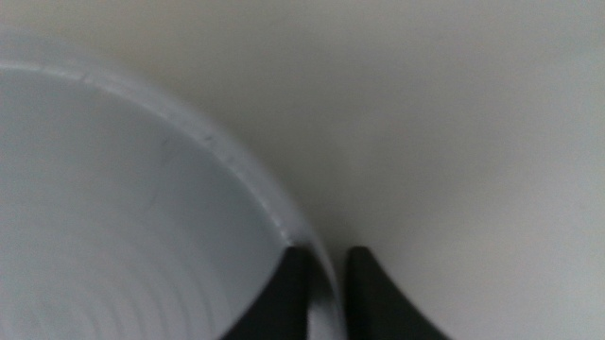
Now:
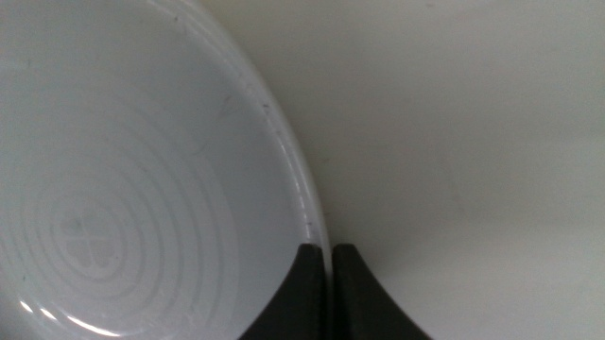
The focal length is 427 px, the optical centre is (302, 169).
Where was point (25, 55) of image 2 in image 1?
out of view
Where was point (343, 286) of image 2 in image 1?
on the gripper
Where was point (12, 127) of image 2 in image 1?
out of view
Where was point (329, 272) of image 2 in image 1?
moved
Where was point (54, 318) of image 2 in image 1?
out of view
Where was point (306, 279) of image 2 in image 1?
on the gripper
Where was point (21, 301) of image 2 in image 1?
out of view
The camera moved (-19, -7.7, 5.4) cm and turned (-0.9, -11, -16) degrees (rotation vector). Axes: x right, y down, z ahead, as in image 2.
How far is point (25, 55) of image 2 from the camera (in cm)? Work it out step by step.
In image 1: out of view, so can't triangulate
Depth by eye ≈ 13.6 cm
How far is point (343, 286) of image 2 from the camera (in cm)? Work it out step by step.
In image 1: it moves with the camera, so can't triangulate
Depth by eye ≈ 9.8 cm
